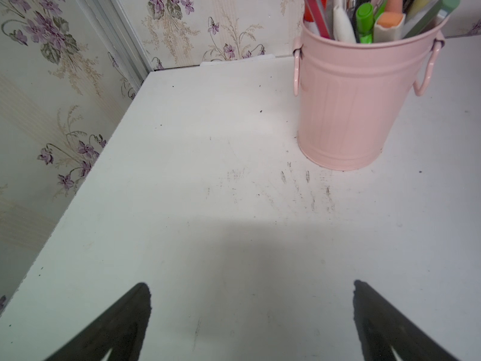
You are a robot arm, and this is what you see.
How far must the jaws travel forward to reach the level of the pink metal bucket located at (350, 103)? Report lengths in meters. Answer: I'd say 0.097 m.
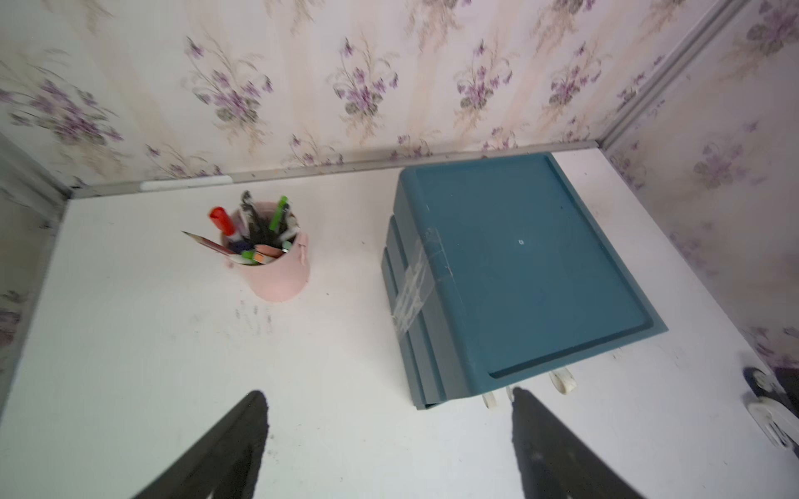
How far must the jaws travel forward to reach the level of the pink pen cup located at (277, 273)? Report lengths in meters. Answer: I'd say 0.249 m.
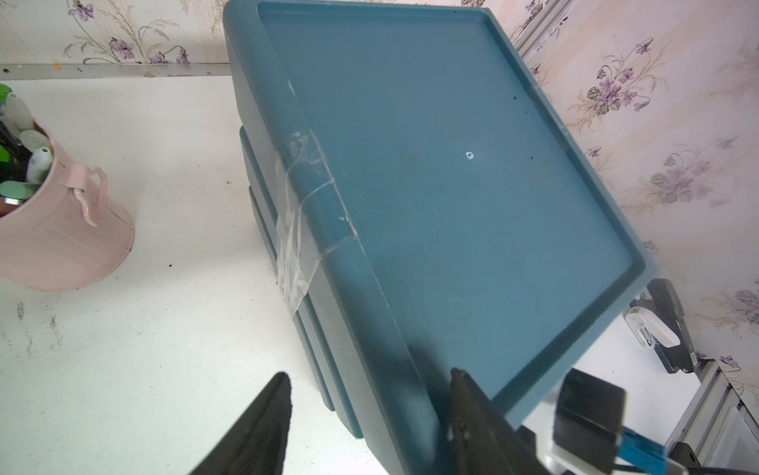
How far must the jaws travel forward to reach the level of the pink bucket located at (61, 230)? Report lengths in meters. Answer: I'd say 0.108 m.
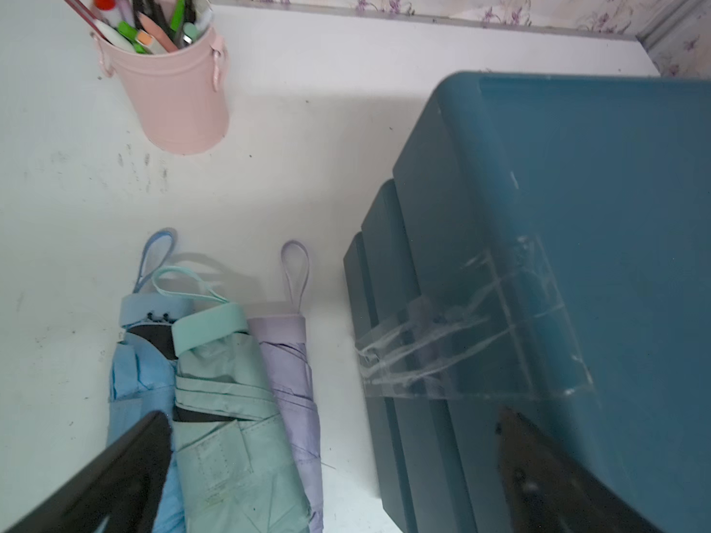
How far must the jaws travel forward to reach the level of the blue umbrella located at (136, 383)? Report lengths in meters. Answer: I'd say 0.104 m.
